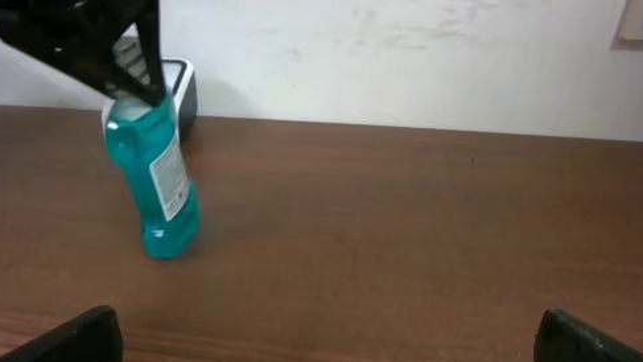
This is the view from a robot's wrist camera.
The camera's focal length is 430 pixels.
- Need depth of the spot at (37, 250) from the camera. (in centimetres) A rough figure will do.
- 37 centimetres.
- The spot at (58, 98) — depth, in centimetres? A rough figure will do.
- 65 centimetres.
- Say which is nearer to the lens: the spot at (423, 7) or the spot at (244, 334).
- The spot at (244, 334).
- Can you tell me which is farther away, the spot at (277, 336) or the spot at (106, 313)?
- The spot at (277, 336).
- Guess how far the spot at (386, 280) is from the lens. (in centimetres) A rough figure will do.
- 35 centimetres.
